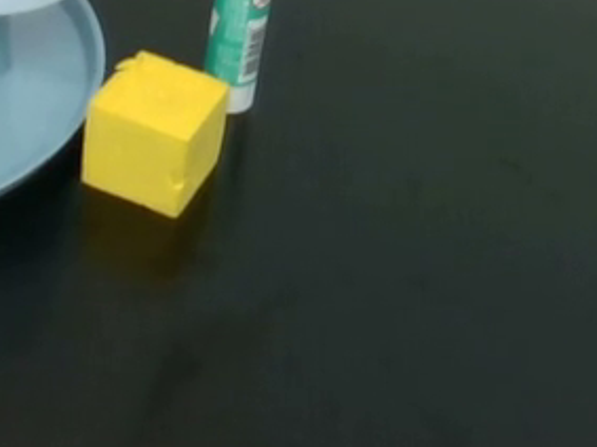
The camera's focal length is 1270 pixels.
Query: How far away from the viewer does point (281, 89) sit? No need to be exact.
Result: Its depth is about 43 cm.
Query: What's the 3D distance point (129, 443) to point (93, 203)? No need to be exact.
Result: 8 cm or so.
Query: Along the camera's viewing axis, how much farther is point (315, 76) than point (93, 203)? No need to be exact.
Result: Looks like 6 cm.
